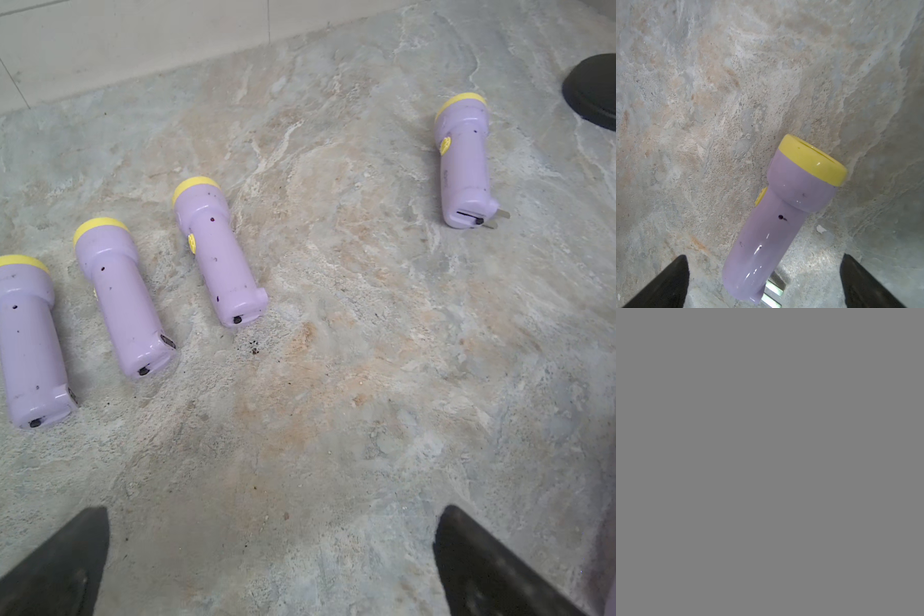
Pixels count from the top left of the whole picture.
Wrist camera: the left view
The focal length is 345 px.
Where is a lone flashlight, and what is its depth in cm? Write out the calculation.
Location: (463, 161)
Opposite edges: (457, 94), (473, 228)
Size in pixels = √((473 - 457)² + (228 - 94)²) = 135 px
Actual size ≈ 12.4 cm
Distance from the camera = focal length × actual size / size in pixels = 345 × 12.4 / 135 = 31.7 cm
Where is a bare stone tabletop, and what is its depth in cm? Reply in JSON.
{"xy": [326, 400], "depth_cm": 24.2}
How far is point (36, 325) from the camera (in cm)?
24.3
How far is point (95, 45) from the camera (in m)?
0.416
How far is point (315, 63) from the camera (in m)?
0.426
